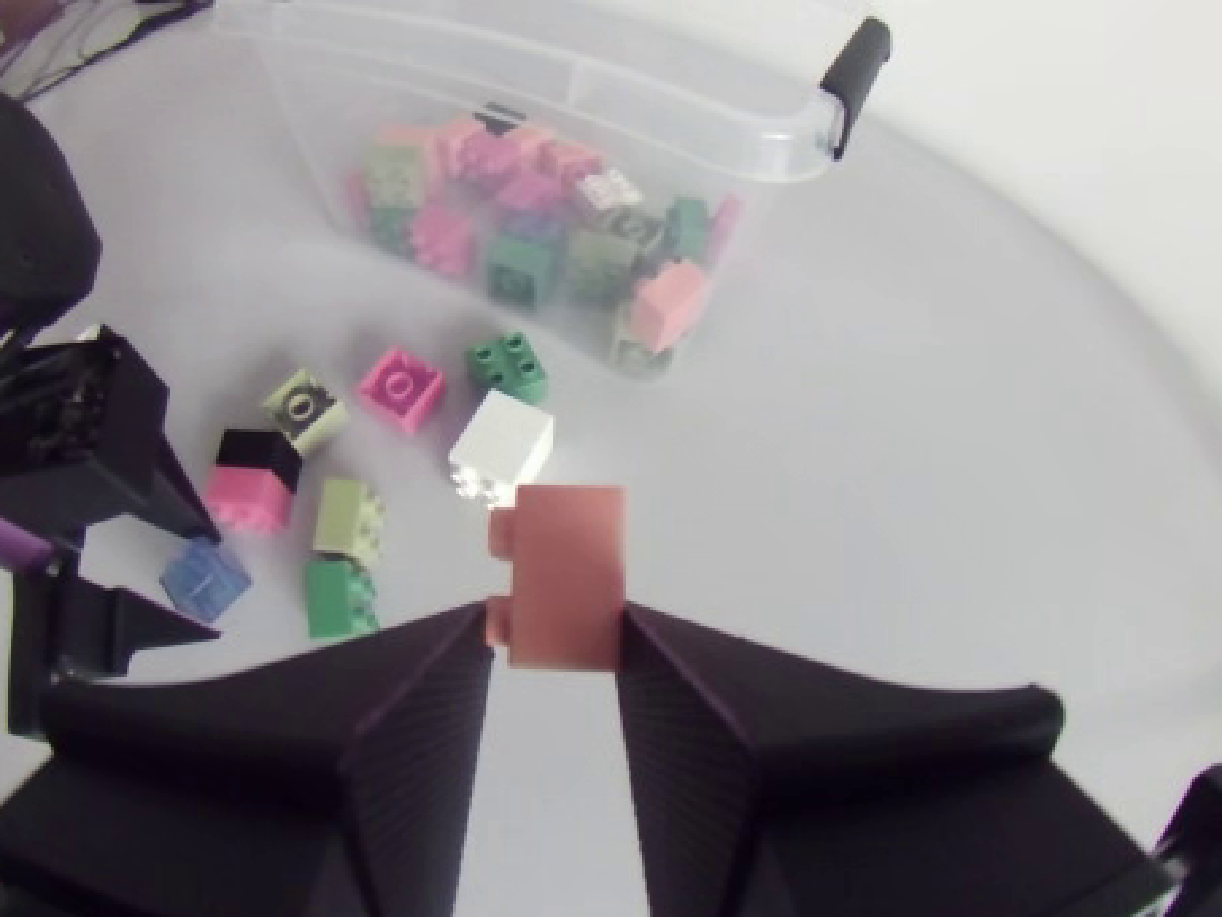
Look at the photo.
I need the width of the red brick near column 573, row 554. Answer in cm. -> 1.9cm
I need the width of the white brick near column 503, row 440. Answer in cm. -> 3.7cm
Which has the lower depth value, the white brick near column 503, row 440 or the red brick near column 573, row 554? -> The red brick
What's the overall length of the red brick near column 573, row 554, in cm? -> 3.1cm
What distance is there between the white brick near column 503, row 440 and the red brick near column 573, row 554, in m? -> 0.164m
